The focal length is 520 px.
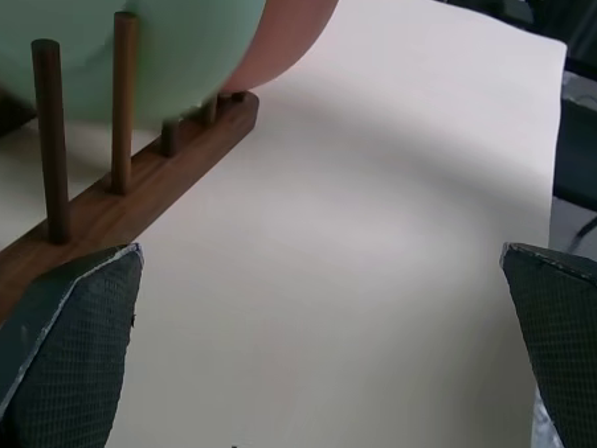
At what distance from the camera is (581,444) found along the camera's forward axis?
0.079m

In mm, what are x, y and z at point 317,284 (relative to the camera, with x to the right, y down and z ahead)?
(8, 28, 239)

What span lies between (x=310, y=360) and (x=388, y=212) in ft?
0.379

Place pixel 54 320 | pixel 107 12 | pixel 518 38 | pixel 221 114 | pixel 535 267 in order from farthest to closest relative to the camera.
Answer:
1. pixel 518 38
2. pixel 221 114
3. pixel 107 12
4. pixel 535 267
5. pixel 54 320

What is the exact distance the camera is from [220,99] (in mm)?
307

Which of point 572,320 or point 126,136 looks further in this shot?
point 126,136

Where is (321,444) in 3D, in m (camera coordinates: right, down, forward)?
(0.008, 0.076, 0.180)

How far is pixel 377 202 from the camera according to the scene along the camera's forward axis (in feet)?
0.978

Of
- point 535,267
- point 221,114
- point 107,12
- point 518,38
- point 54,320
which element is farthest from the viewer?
point 518,38

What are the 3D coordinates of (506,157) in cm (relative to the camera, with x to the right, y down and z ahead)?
(14.8, -4.8, 37.9)

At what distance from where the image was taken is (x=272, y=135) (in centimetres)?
32.5

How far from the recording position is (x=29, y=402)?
0.059m

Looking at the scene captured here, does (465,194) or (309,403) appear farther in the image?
(465,194)

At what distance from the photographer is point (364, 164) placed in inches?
12.79

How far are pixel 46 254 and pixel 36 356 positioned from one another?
147 mm

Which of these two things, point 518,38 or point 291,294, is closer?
point 291,294

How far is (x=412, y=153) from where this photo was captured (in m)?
0.349

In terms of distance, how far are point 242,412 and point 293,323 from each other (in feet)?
0.157

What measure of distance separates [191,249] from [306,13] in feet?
0.416

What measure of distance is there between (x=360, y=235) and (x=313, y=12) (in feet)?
0.374

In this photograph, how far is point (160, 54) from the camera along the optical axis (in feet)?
0.636

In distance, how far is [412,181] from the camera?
0.324 m
